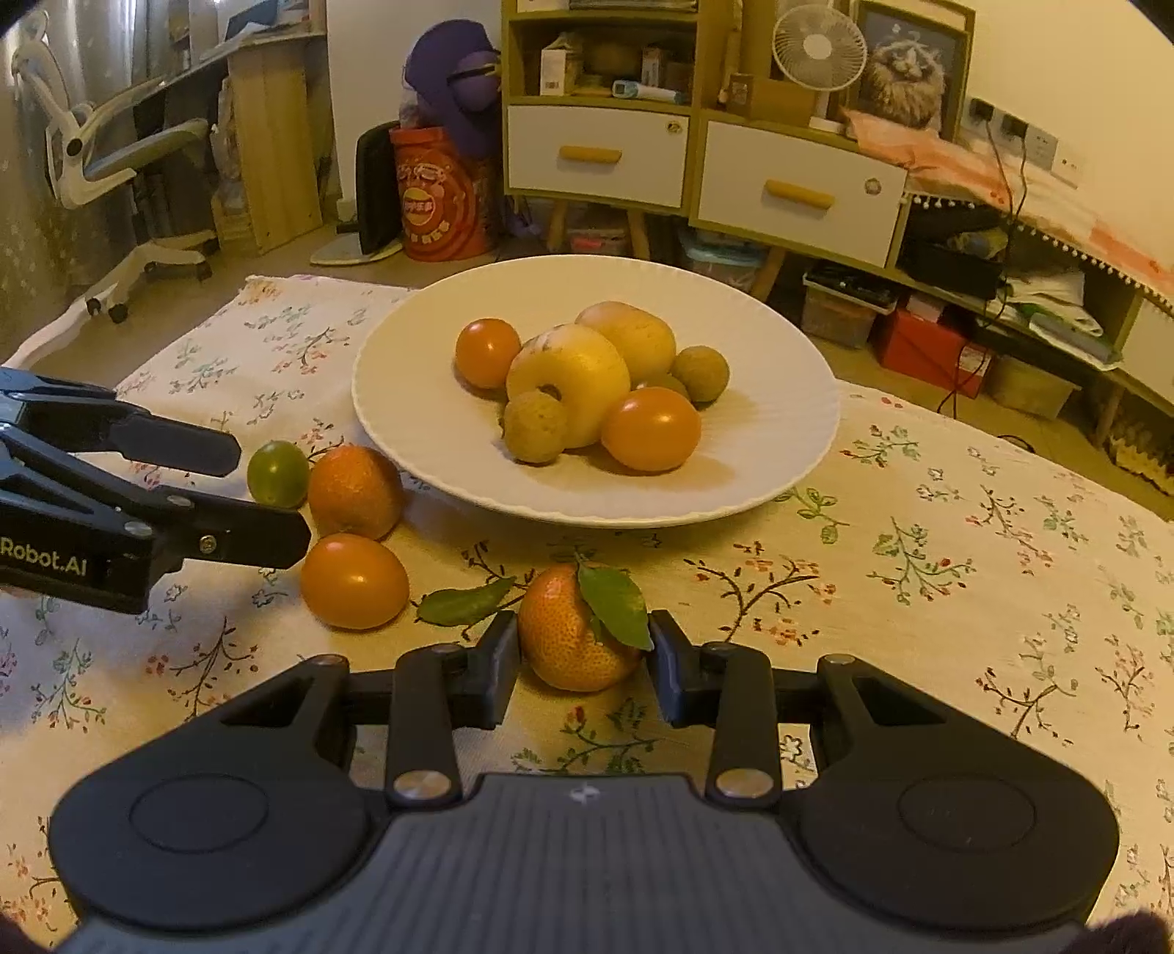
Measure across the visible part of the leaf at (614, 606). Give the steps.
True size ≈ 1.2 cm
Endpoints: (599, 619), (639, 588)
Apparent size = √((639 - 599)² + (619 - 588)²) = 51 px
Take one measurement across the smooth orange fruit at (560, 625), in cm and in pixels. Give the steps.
True size ≈ 3.2 cm
Endpoints: (530, 584), (606, 687)
Apparent size = √((606 - 530)² + (687 - 584)²) = 128 px
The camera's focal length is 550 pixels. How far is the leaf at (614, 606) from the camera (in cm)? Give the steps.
Distance = focal length · true size / apparent size = 550 · 1.2 / 51 = 12.9 cm
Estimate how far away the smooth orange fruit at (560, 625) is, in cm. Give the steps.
Distance = focal length · true size / apparent size = 550 · 3.2 / 128 = 13.8 cm
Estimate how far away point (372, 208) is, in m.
1.13
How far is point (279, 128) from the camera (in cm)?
120.9
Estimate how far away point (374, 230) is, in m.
1.18
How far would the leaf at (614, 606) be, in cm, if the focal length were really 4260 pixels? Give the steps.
Distance = focal length · true size / apparent size = 4260 · 1.2 / 51 = 100.2 cm
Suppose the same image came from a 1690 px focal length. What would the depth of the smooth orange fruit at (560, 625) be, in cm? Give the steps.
Distance = focal length · true size / apparent size = 1690 · 3.2 / 128 = 42.2 cm
